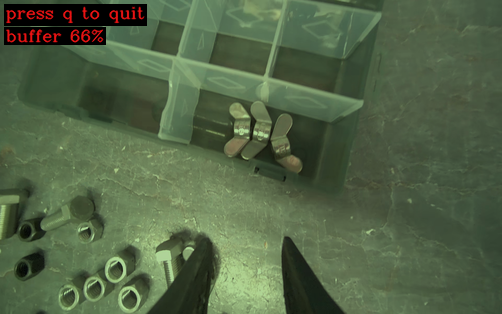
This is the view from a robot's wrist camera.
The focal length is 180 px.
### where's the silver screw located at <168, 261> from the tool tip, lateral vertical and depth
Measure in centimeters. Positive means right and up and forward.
(-7.3, -7.5, 4.3)

